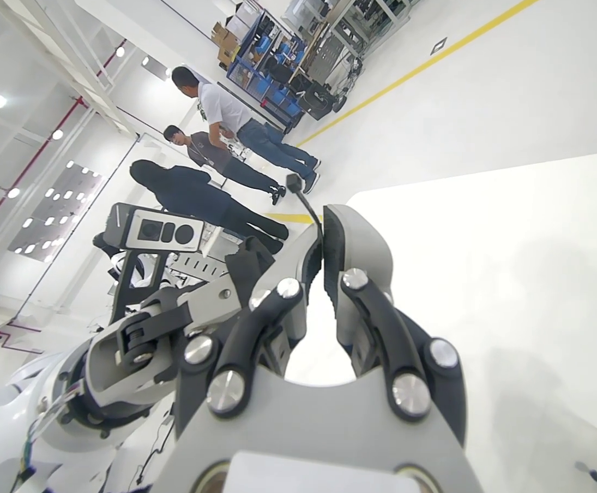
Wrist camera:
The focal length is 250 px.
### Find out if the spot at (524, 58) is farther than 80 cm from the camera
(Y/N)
Y

